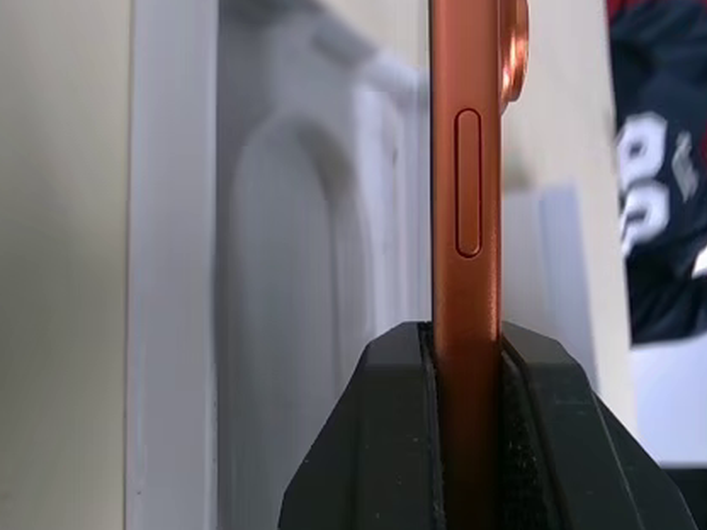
Depth estimate for the spot at <644, 479>, please. (Unit: centimetres)
6.3cm

How far does the camera sit from the tray near <255, 316> (centimetres)?
16.1cm

Find the distance between the spot at <189, 135> and the tray near <255, 316>. (Unit: centimetres)
4.9cm

